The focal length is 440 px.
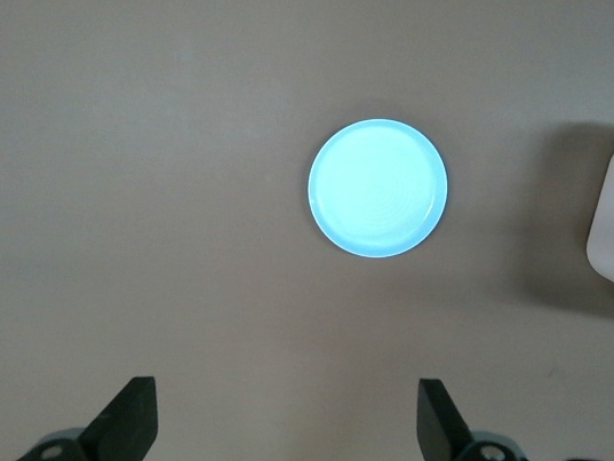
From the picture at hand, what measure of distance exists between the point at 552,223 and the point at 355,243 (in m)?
0.27

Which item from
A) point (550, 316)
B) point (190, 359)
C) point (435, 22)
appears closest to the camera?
point (435, 22)

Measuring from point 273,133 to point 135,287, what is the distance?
308mm

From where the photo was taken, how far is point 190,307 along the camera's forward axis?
2.169 ft

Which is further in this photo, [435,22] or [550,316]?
[550,316]

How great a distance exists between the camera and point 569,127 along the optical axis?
58.0 centimetres

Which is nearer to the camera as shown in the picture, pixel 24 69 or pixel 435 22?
pixel 435 22

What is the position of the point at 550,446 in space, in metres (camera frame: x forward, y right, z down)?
(0.649, 0.365, 0.324)

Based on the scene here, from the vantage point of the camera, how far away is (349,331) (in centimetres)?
64.7

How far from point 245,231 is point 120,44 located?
1.012 feet

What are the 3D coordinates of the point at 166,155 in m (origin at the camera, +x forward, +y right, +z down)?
(0.629, -0.198, -0.106)

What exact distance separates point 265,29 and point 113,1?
0.694 feet

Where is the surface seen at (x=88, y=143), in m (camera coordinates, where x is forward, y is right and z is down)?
(0.636, -0.312, -0.124)

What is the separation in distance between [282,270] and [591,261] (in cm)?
41.9

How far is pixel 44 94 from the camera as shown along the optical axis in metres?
0.63

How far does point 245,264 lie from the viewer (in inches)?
25.38

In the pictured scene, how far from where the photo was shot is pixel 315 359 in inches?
25.92

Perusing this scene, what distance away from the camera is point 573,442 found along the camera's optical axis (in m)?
0.65

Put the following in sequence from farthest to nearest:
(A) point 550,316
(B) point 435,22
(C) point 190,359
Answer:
(C) point 190,359 → (A) point 550,316 → (B) point 435,22

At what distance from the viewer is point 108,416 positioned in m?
0.12

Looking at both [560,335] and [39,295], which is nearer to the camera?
[560,335]

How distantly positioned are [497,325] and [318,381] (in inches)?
10.82

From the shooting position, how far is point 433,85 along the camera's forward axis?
58.7cm
